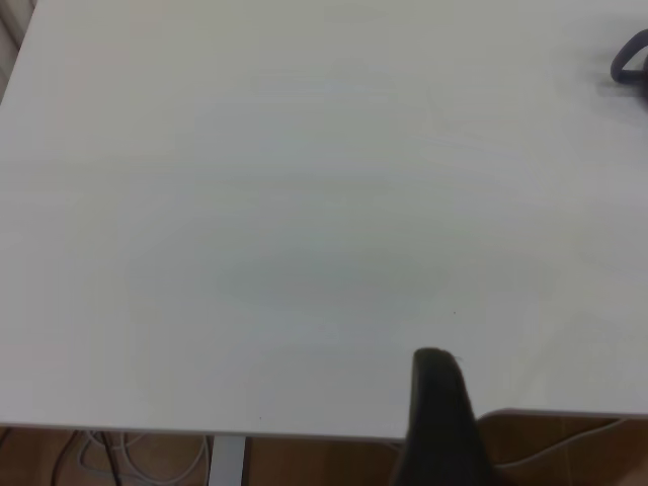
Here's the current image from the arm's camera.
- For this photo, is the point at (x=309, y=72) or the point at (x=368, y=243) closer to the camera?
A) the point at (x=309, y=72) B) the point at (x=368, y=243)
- B)
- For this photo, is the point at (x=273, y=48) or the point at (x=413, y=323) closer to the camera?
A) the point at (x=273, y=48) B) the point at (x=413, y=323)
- B)
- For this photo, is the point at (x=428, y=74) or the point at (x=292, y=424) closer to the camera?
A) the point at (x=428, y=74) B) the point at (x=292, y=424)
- B)
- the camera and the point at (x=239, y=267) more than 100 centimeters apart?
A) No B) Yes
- A)
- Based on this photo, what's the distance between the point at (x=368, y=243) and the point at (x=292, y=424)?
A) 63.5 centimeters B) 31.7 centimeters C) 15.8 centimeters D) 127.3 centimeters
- C)
